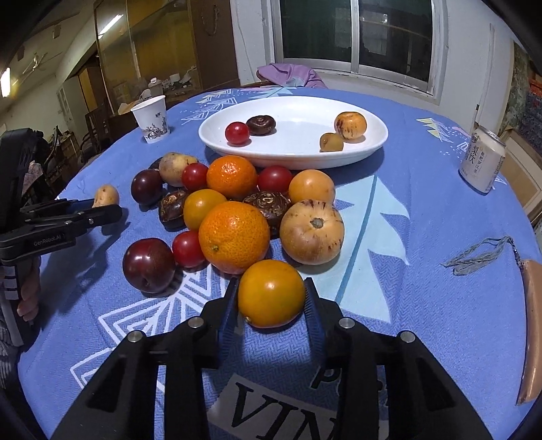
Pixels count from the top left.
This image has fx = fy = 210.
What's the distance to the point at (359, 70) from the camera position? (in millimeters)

~981 mm

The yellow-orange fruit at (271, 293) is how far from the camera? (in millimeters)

~99 mm

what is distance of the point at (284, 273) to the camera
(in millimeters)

~107 mm

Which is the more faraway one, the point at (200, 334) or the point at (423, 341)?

the point at (423, 341)

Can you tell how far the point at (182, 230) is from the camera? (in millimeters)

~177 mm

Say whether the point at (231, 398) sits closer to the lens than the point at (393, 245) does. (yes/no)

yes

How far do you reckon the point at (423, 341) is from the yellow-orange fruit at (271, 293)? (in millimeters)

~108 mm

